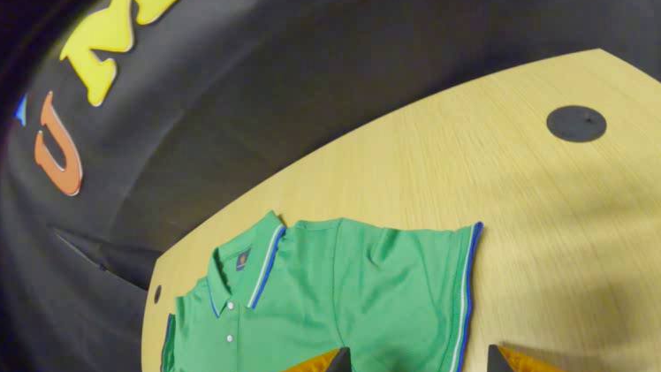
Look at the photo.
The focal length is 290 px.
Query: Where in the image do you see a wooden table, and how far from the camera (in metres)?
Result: (599,257), 0.102 m
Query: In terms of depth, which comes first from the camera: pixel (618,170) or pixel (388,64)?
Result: pixel (618,170)
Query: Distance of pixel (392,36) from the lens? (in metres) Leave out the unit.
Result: 0.277
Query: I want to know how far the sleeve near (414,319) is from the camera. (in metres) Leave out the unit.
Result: 0.161
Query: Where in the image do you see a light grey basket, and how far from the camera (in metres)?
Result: No light grey basket visible
